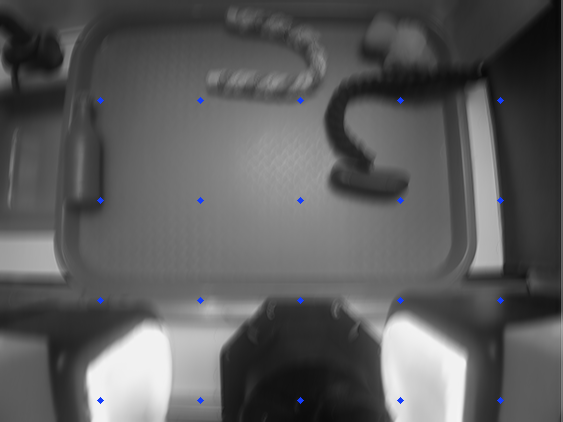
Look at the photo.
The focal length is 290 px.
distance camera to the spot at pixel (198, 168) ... 30 centimeters.
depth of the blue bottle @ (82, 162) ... 28 centimeters.
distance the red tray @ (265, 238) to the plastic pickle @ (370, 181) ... 11 centimeters.
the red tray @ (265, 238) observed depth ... 29 centimeters.
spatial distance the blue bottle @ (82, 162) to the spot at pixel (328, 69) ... 27 centimeters.
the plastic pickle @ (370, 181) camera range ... 27 centimeters.
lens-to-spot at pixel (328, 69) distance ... 30 centimeters.
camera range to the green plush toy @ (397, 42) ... 27 centimeters.
